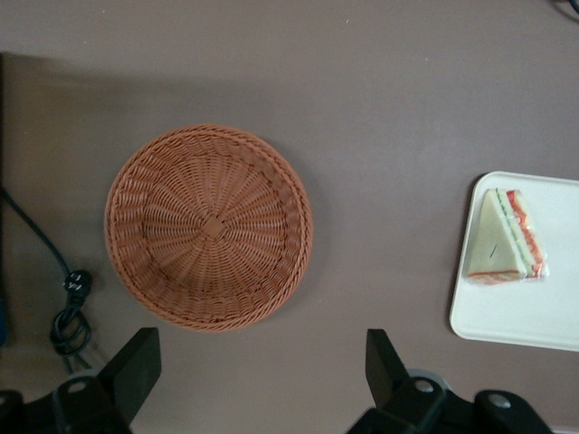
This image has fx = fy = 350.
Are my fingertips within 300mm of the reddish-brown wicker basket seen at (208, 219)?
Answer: Nope
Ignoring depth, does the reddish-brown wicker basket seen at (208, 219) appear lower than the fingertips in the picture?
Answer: Nope
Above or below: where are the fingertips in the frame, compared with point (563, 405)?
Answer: Above
